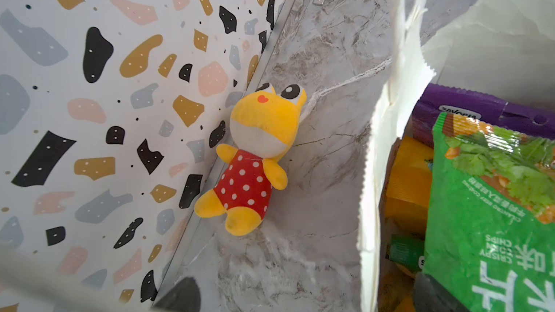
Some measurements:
Prompt: Would the green packet at pixel (519, 254) need a longer hook than the plush toy at pixel (264, 125) to pull it in to the camera?
Response: no

Prompt: Reading the photo as a north-up map, which of the plush toy at pixel (264, 125) or the green packet at pixel (519, 254) would you reach first when walking in from its northern edge?
Response: the plush toy

Prompt: Sweeping a sheet leftward across the whole view, which ends up covered last: the green packet at pixel (519, 254) or the plush toy at pixel (264, 125)?
Response: the plush toy

Prompt: If an outpainting tool extended the scene outward past the green packet at pixel (519, 254), away from the plush toy at pixel (264, 125), which border would grow, left or right?
Response: right

Prompt: Moving the plush toy at pixel (264, 125) and the green packet at pixel (519, 254) only sideways so that one eclipses the other as seen from the camera, which does the eclipsing, the plush toy at pixel (264, 125) or the green packet at pixel (519, 254)?
Response: the green packet

